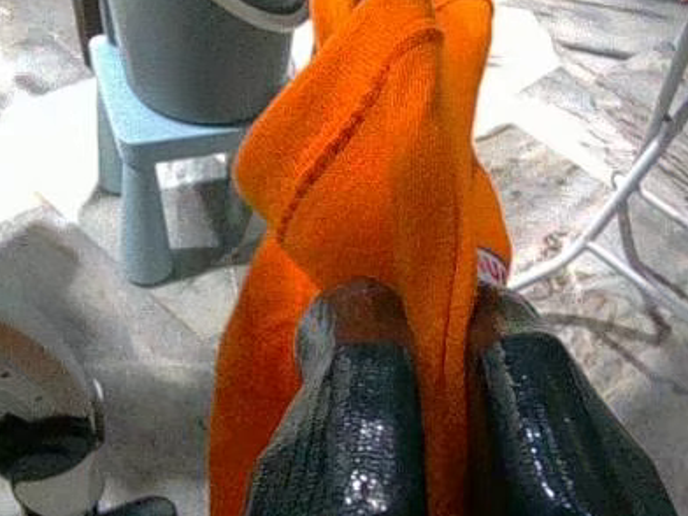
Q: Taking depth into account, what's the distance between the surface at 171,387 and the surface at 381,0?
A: About 100.9 cm.
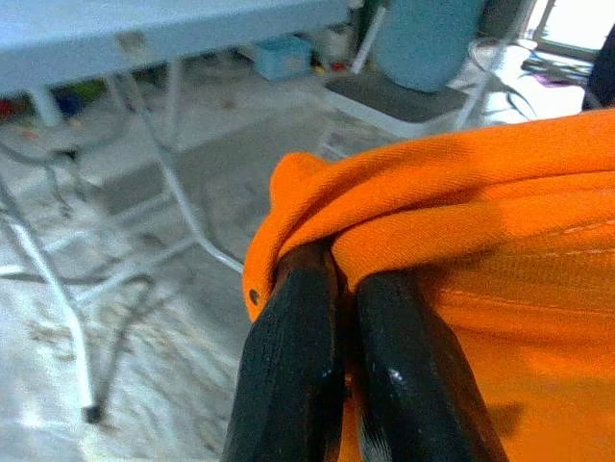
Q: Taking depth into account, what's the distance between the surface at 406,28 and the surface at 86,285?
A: About 111.5 cm.
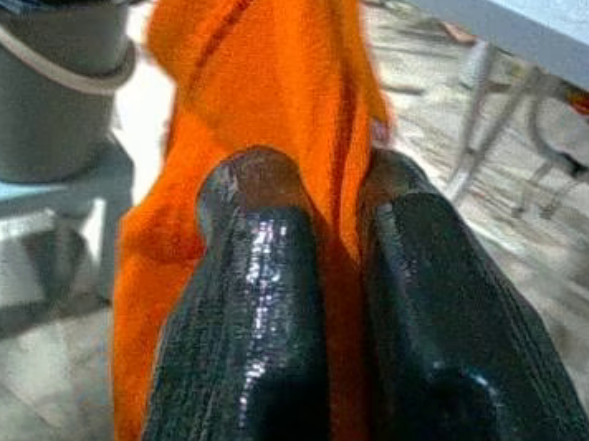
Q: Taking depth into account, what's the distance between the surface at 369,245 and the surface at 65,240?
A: About 124.3 cm.
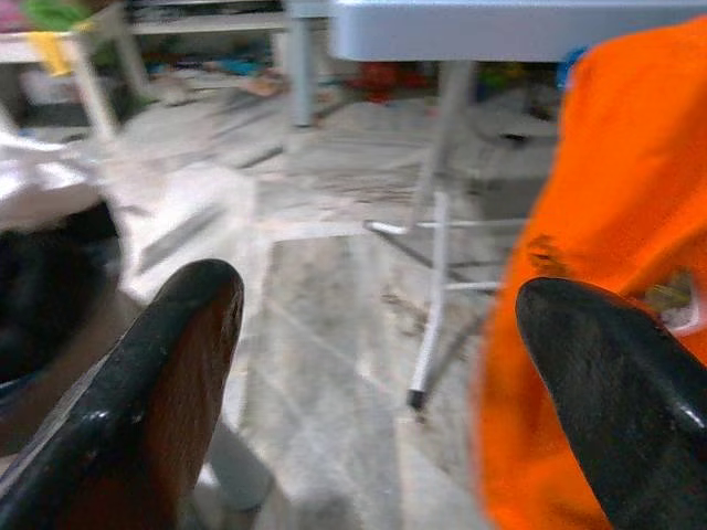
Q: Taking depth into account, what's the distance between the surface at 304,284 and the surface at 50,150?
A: About 74.5 cm.
